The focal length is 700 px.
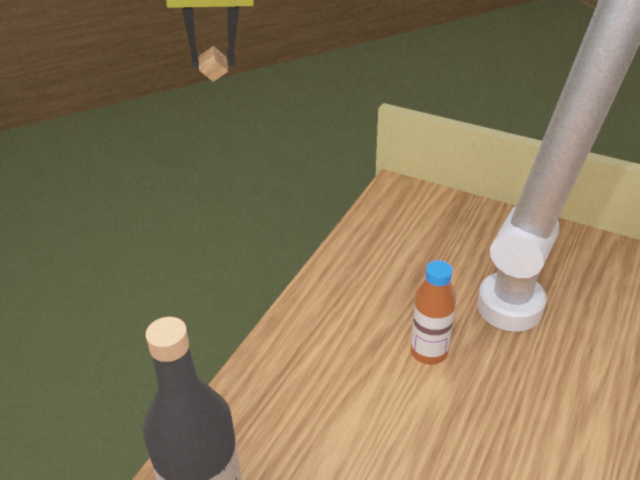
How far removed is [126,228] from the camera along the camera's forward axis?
2350 mm

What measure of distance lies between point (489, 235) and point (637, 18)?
47.7 cm

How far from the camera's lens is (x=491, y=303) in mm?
912

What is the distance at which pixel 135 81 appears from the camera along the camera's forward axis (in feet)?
9.816

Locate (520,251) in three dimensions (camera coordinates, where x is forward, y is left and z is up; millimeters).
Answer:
(839, -241, -14)

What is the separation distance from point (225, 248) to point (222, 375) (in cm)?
140.9

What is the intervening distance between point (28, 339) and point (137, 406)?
427mm

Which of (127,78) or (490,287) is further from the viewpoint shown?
(127,78)

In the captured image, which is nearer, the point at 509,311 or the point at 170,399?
the point at 170,399

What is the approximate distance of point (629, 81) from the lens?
10.095 ft

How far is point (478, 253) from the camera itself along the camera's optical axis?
104.0cm

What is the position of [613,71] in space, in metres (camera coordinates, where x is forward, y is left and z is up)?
(0.676, -0.285, 0.163)

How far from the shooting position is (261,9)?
307.2 cm

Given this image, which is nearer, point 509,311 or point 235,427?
point 235,427

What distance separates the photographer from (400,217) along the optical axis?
1.109m

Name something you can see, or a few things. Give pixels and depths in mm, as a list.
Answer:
- bottle (186, 414): 559 mm

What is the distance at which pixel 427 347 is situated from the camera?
2.822 feet

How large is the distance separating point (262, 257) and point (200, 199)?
39.5 cm
